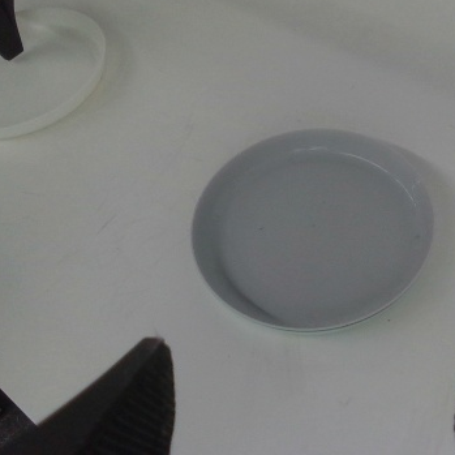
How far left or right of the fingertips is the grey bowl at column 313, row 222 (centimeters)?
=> 1.5 right
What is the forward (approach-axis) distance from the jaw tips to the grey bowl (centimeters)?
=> 32.6
